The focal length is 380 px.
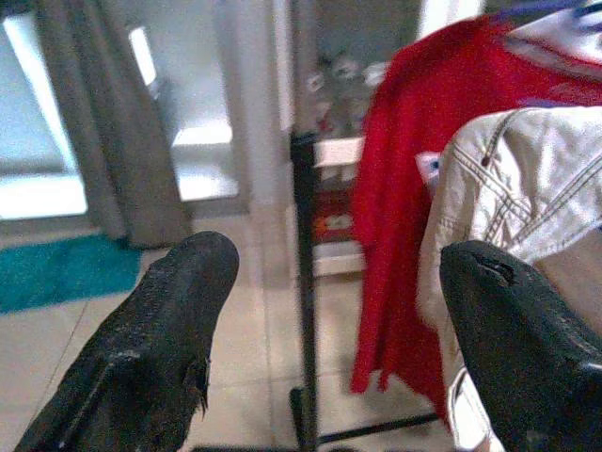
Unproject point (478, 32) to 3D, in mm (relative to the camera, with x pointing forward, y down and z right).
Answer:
(361, -181, 163)

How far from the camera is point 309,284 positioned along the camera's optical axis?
445 mm

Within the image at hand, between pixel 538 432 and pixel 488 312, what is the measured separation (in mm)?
22

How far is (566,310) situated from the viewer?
0.219 feet

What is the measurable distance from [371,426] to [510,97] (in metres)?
0.727

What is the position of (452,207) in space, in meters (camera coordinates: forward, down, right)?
(0.376, -0.017, 0.144)

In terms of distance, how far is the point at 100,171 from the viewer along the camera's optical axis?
1104 millimetres

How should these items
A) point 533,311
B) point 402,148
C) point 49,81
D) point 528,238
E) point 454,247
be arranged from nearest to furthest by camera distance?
point 533,311 < point 454,247 < point 528,238 < point 402,148 < point 49,81

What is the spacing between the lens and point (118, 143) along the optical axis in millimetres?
1069

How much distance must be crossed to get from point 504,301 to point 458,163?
12.33 inches

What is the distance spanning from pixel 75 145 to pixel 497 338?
4.031 feet

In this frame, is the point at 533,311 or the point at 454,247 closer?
the point at 533,311

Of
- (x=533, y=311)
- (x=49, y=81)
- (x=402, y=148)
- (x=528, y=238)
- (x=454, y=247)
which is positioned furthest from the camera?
(x=49, y=81)

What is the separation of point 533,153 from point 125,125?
3.350 feet

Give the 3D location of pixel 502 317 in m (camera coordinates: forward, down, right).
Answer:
(0.073, 0.018, 0.038)

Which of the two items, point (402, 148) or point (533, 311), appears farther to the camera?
point (402, 148)

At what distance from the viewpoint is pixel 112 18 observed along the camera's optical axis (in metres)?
0.923

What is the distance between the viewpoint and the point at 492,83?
36.9 cm

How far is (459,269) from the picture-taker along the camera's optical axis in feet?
0.304

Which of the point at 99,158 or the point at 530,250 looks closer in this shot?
the point at 530,250

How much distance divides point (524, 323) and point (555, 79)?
36.8cm

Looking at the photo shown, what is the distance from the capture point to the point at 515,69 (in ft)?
1.173

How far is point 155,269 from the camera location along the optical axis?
78 millimetres
